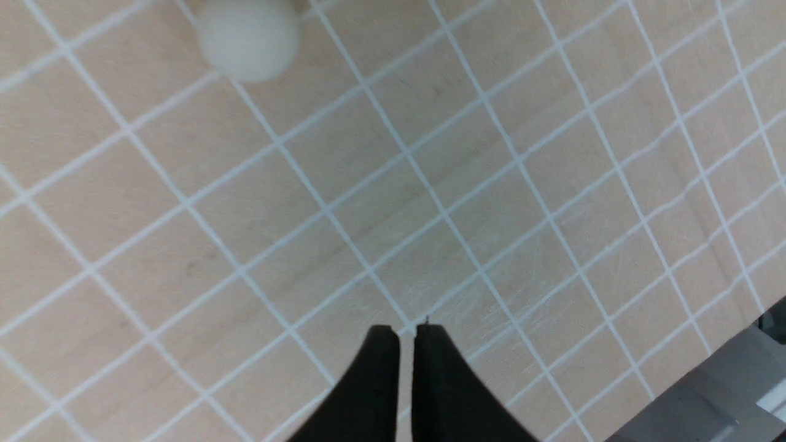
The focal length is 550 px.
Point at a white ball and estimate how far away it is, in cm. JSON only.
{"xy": [247, 28], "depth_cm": 23.9}
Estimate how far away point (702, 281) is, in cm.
34.4
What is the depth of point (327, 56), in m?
0.25
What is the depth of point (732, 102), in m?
0.32
